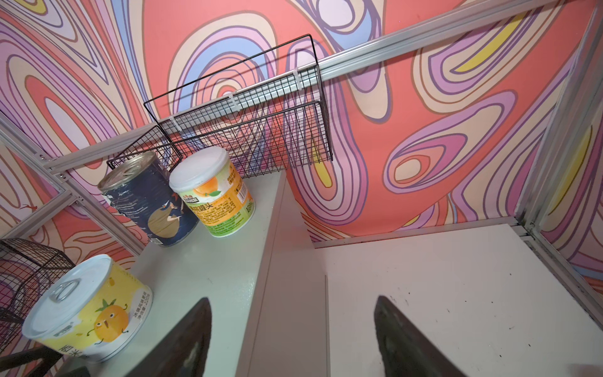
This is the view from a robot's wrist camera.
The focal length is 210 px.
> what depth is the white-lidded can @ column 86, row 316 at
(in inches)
I'd estimate 7.3 in.
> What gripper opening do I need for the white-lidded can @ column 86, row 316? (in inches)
Probably around 3.8 in.
